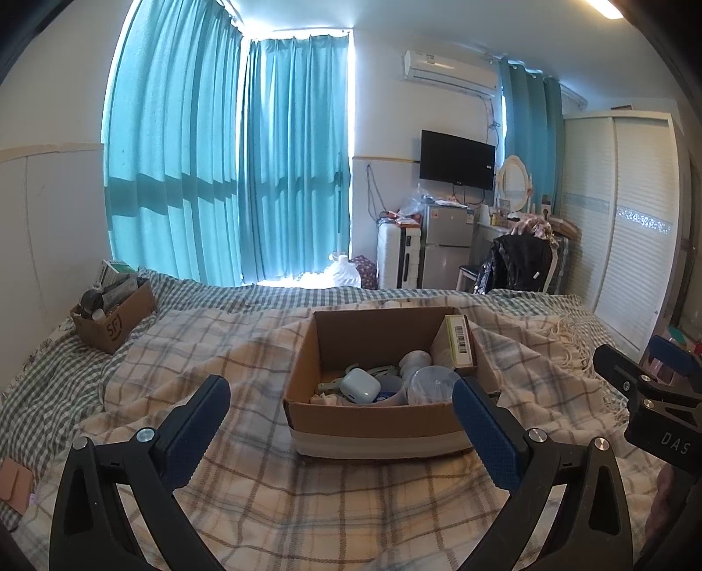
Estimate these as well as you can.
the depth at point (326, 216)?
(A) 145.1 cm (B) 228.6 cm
B
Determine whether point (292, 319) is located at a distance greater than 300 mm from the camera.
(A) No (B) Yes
B
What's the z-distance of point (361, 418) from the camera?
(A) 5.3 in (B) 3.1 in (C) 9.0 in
C
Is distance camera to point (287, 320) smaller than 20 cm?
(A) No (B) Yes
A
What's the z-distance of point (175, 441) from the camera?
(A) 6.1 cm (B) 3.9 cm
A
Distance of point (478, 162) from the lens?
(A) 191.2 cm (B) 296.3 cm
A
